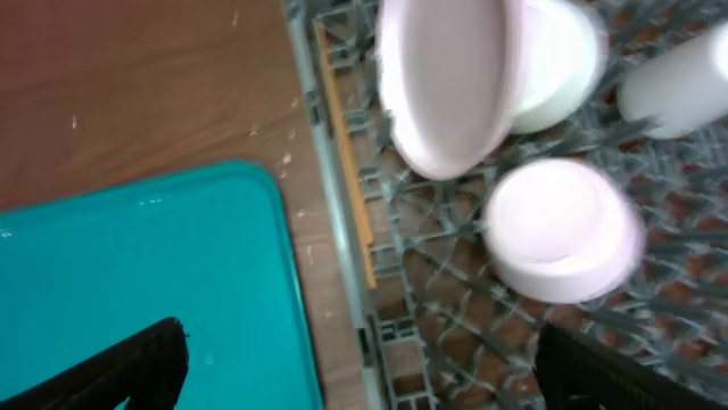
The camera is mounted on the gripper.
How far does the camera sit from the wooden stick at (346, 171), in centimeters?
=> 36.2 cm
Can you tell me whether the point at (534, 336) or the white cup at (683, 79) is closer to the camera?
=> The white cup at (683, 79)
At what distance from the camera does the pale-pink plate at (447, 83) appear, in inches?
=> 11.3 in
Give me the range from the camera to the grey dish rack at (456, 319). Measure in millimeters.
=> 357 mm
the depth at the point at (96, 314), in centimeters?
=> 38.1 cm
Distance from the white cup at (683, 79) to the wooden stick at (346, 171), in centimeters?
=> 28.5 cm
